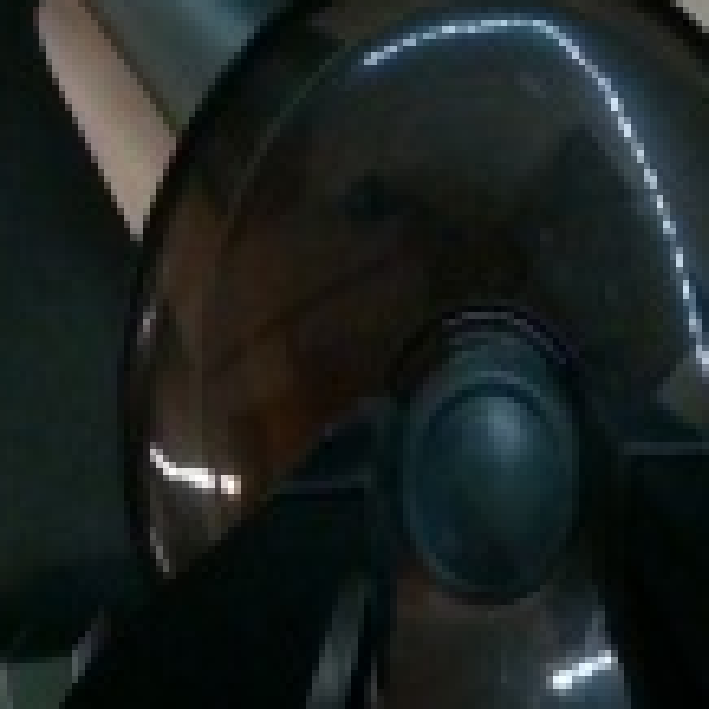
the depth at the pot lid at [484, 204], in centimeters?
14.8 cm
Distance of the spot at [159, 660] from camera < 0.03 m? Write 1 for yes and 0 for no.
0
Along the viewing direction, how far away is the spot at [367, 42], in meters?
0.151 m
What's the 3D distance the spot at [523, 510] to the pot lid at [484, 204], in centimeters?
4.0 cm
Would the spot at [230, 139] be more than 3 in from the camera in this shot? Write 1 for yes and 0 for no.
1
